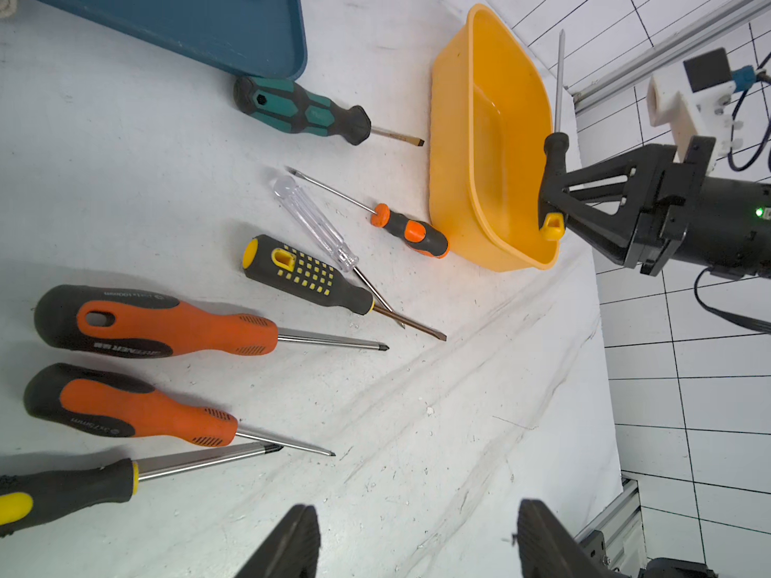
Input: Dragging the orange-black screwdriver at x=113, y=321 to the left in the image: away from the centre or toward the centre?
Output: away from the centre
Input: A box must be placed so both the orange-black screwdriver at x=113, y=321 and the stubby black-yellow screwdriver at x=281, y=267 are to its left in the image. Which one should it sit just beside, the orange-black screwdriver at x=113, y=321 or the stubby black-yellow screwdriver at x=281, y=267?
Output: the stubby black-yellow screwdriver
